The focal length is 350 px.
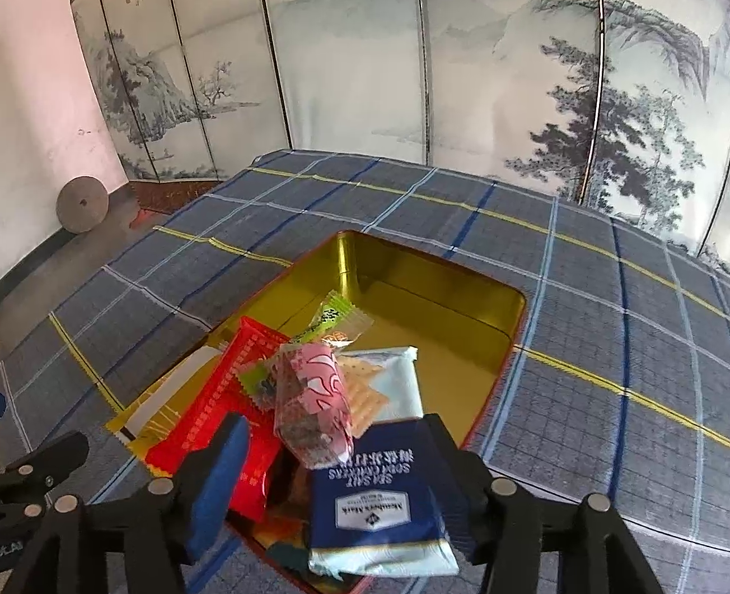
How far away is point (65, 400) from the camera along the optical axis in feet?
0.75

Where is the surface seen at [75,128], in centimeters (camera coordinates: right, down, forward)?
(-223.7, -144.4, 176.5)

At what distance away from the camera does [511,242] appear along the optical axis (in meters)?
0.38

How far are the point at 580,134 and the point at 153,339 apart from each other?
1.01 metres

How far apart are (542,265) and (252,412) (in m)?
0.33

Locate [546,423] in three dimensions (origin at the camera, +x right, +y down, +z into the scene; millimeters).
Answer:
(132, 86, 210)

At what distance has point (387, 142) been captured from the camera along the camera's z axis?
104.4 centimetres

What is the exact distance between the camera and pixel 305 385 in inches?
5.24

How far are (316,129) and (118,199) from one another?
7.697 feet

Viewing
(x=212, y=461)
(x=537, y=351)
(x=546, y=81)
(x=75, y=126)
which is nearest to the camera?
(x=212, y=461)

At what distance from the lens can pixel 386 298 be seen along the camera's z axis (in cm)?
31.1

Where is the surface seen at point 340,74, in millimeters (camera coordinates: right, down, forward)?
(-58, -706, 927)

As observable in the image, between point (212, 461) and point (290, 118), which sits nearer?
point (212, 461)

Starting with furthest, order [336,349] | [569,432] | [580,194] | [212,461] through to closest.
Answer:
[580,194] > [569,432] > [336,349] > [212,461]

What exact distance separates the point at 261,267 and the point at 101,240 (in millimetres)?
2364

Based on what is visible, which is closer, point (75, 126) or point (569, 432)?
point (569, 432)

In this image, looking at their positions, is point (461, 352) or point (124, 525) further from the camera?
point (461, 352)

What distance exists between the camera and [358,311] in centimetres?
19.4

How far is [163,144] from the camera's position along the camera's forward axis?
4.704 feet

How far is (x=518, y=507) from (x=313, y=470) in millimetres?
96

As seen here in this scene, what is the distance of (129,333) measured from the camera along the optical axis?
294mm

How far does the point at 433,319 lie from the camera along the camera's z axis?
0.950 ft

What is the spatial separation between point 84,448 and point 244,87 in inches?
51.91
